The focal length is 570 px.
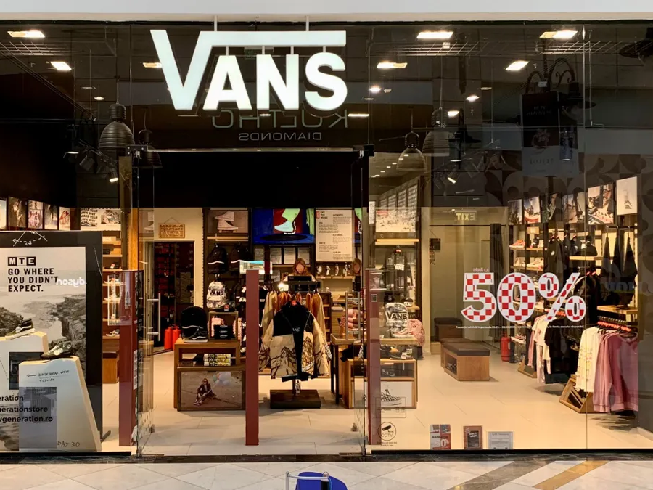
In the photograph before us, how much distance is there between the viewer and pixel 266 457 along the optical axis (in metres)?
4.58

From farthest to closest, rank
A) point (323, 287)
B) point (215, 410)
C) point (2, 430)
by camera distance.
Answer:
point (323, 287), point (215, 410), point (2, 430)

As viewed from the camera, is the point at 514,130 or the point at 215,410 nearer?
the point at 514,130

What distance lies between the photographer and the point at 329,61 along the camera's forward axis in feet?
15.6

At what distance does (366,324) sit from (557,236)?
184cm

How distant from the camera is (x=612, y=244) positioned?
5.15m

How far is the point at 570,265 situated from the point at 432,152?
156 cm

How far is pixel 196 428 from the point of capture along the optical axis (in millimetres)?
5500

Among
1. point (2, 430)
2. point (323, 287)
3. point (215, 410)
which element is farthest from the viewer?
point (323, 287)

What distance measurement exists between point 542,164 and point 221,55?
9.39ft

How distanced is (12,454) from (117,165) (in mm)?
2539

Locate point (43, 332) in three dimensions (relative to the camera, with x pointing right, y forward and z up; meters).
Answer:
(-2.36, 4.67, -0.73)

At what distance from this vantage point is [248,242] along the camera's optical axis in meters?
9.21

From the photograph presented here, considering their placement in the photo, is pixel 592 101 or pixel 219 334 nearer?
pixel 592 101

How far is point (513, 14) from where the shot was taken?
4728 millimetres

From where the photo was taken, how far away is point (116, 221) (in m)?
5.10

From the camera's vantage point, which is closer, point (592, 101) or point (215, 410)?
point (592, 101)

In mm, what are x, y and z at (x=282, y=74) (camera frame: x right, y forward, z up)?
(-369, 4784, 1423)

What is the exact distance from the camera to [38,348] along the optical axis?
466 cm

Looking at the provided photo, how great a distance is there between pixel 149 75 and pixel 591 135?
3.79 metres

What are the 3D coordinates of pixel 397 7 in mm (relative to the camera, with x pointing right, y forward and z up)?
(562, 4632, 1896)

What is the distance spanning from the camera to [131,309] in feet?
16.1

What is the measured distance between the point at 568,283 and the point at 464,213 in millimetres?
1097
